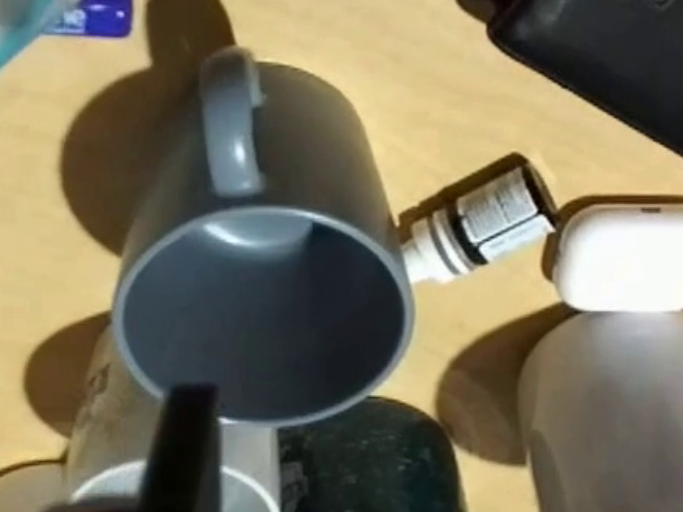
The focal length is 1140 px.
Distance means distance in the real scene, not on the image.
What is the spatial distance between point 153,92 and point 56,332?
0.391 ft

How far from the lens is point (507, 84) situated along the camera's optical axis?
15.44 inches

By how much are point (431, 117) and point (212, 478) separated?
27.7 cm

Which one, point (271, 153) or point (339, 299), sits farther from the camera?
point (339, 299)

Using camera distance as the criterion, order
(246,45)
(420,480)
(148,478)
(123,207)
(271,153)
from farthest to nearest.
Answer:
(420,480)
(123,207)
(246,45)
(271,153)
(148,478)

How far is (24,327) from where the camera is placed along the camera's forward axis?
1.469 feet

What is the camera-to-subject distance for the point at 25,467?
49.5cm

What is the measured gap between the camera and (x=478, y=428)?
502 millimetres

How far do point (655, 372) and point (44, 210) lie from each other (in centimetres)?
23.2

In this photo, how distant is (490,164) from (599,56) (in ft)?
0.23

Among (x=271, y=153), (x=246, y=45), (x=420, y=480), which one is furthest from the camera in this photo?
(x=420, y=480)

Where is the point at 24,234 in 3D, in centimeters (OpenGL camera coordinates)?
(-11.7, 0.8, -41.9)

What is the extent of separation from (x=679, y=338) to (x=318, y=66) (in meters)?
0.17

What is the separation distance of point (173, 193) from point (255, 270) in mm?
71

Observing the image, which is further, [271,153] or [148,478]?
[271,153]

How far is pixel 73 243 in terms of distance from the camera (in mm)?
424

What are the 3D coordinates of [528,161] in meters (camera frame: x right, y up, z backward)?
(0.067, 0.034, -0.414)

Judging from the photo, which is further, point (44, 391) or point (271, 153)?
point (44, 391)

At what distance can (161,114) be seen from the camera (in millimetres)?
390

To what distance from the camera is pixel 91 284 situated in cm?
43.6

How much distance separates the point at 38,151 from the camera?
396 mm

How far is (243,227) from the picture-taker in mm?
405

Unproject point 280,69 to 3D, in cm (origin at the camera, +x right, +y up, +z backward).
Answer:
(-2.0, 6.1, -37.6)
